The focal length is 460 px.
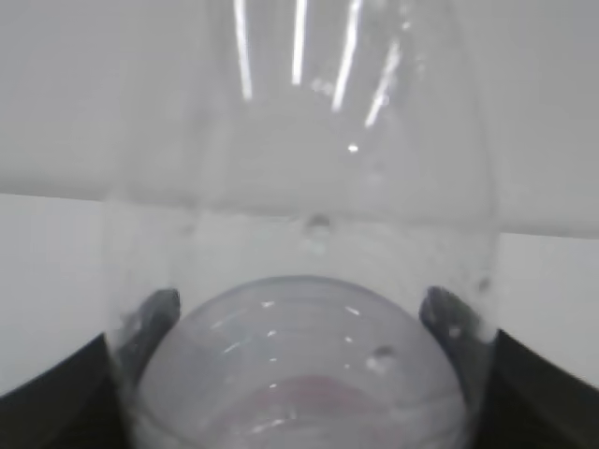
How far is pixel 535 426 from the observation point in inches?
2.67

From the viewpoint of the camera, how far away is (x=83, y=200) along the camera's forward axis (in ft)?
1.280

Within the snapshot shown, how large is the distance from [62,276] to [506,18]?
1.095 feet

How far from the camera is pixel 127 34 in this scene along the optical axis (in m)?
0.328

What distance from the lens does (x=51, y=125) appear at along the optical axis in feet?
1.226

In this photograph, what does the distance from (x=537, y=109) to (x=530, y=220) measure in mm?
94

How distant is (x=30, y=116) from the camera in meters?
0.371

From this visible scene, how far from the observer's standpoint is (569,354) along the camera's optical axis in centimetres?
25.6

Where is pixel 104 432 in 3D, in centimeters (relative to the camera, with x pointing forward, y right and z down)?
(7.5, -3.2, 3.6)

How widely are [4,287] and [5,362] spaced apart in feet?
0.222

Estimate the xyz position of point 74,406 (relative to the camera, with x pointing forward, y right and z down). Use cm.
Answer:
(6.9, -3.4, 3.0)

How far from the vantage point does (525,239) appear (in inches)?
13.78

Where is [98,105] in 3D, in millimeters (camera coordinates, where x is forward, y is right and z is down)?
(360, -158, -79)

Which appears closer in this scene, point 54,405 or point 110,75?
point 54,405

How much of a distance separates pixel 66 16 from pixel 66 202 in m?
0.147

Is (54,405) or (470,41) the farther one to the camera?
(470,41)

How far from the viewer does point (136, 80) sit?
0.348 m

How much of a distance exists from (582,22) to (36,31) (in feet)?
1.215

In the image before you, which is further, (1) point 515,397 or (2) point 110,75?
(2) point 110,75

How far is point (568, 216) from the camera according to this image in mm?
367

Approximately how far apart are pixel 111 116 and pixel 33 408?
1.087 ft
